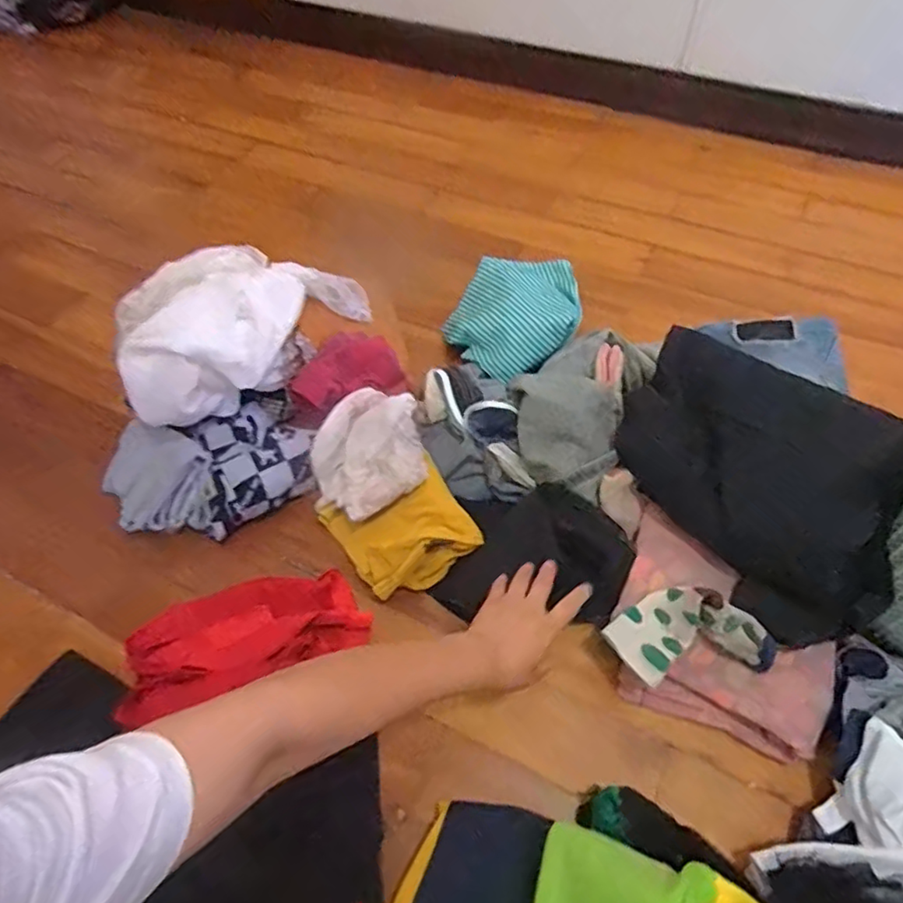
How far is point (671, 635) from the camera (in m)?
0.601
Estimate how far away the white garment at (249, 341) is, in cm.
81.5
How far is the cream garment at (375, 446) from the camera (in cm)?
80.4
